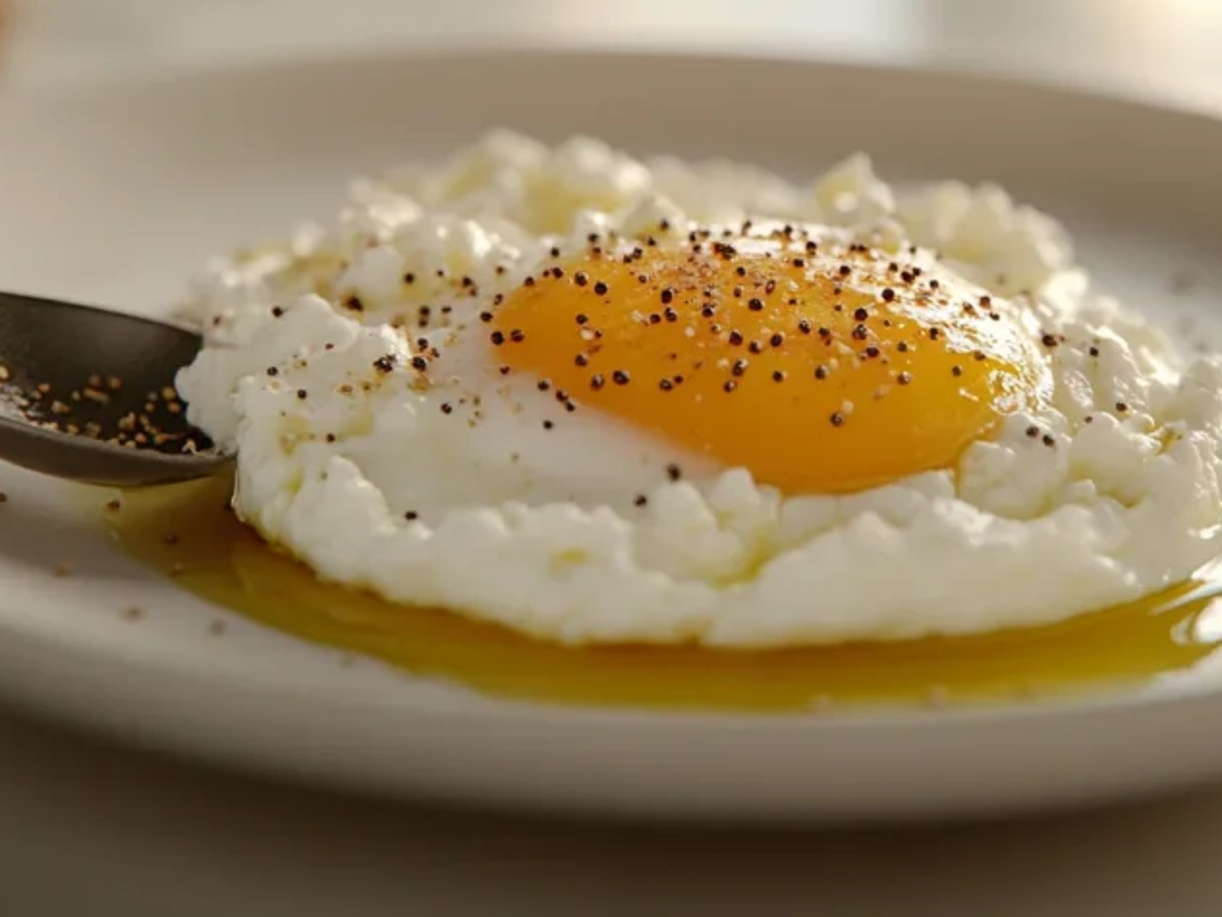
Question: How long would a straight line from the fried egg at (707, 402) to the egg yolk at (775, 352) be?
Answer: ~9 millimetres

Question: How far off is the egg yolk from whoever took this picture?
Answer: ~300 millimetres

